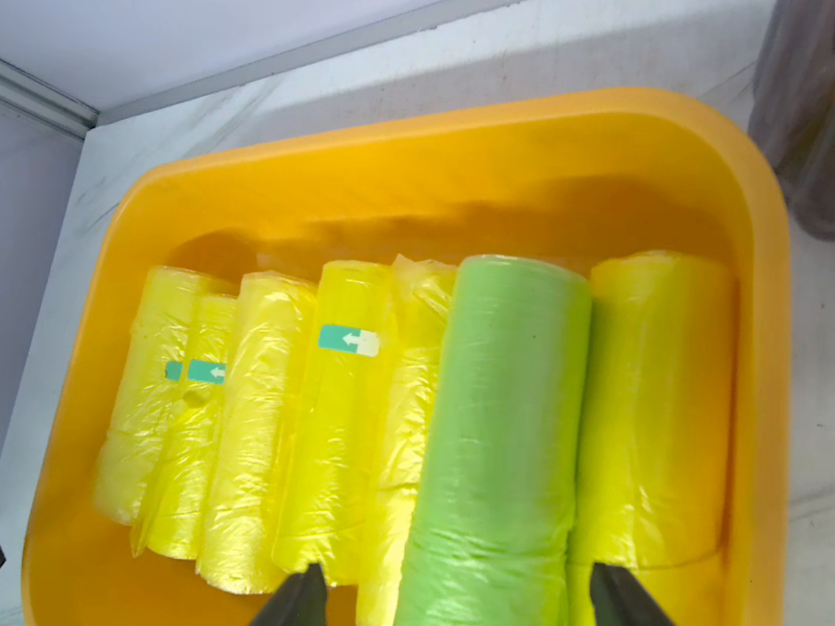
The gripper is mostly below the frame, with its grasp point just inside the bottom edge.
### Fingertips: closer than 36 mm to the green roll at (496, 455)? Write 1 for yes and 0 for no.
0

